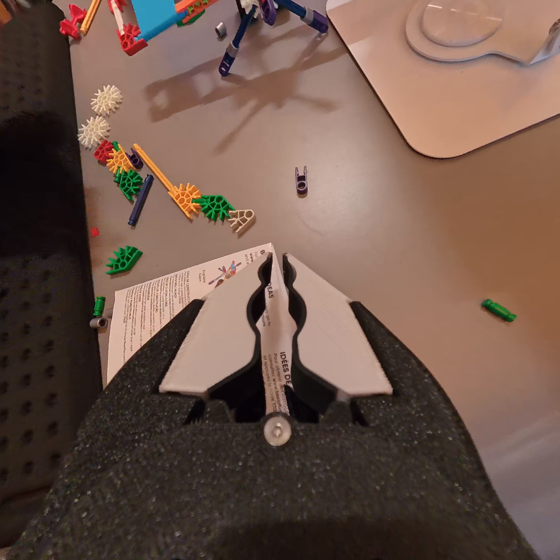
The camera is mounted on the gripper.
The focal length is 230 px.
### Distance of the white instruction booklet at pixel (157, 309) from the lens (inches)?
The white instruction booklet at pixel (157, 309) sits about 7.4 in away.

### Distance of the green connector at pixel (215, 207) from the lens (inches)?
The green connector at pixel (215, 207) sits about 8.3 in away.

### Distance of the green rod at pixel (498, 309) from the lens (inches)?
The green rod at pixel (498, 309) sits about 5.9 in away.

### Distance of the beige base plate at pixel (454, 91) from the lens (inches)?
The beige base plate at pixel (454, 91) sits about 7.5 in away.

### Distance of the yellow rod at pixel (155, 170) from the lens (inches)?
The yellow rod at pixel (155, 170) sits about 9.2 in away.

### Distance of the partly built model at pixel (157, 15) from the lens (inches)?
The partly built model at pixel (157, 15) sits about 8.1 in away.

